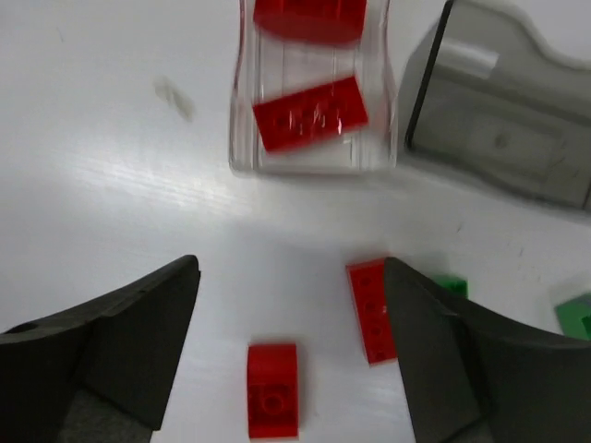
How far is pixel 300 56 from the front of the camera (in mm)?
233

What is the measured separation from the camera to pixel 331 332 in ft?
0.798

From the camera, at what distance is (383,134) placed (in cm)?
23.8

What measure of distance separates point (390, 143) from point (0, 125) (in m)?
0.249

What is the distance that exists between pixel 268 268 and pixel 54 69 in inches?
7.28

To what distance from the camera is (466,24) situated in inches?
9.32

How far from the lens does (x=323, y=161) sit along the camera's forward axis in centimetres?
23.7

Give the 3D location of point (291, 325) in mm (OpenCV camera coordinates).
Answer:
(-8, 71, 242)

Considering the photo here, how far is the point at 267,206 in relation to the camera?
0.237 metres

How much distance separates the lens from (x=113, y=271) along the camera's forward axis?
234mm

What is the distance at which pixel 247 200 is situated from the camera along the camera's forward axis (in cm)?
23.6

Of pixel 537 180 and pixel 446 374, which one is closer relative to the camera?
pixel 446 374

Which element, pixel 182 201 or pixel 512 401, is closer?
pixel 512 401

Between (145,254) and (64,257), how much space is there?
52 mm

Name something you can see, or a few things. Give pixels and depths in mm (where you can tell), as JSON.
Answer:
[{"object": "red lego", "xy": [273, 389], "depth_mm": 224}, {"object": "smoky grey container", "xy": [499, 129], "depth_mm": 242}, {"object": "clear container", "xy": [242, 111]}]

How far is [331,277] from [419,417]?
13.9 centimetres

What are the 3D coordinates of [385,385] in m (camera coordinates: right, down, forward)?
(0.056, 0.114, 0.247)

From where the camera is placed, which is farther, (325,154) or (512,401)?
(325,154)
